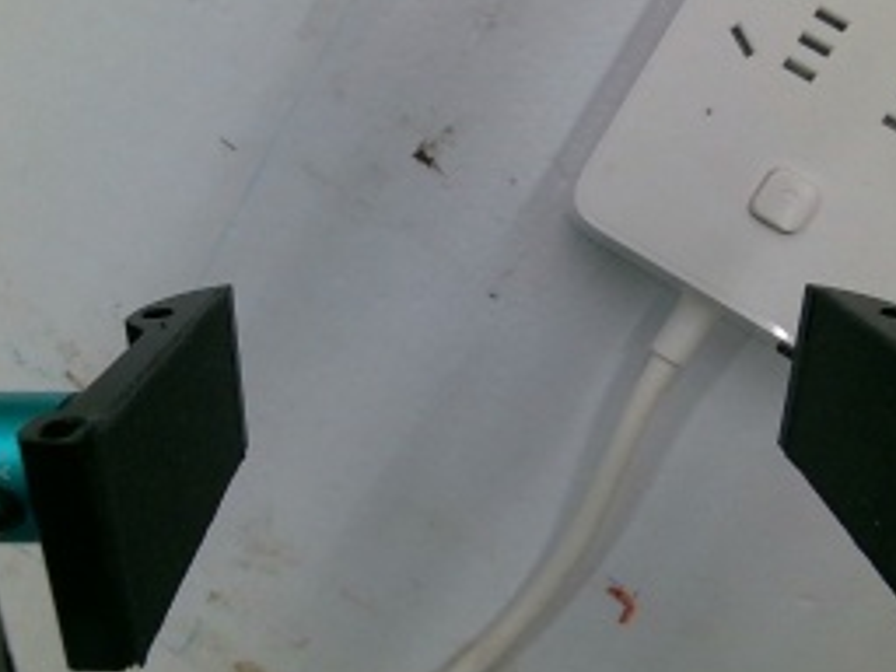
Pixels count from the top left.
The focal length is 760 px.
Q: How wide is the square power button at <785, 201> where the fingers would close on it?
A: I'd say 1.3 cm.
Q: I'm wondering how far the power strip at <894, 43> is from the square power button at <785, 201>.
A: They're about 4.2 cm apart.
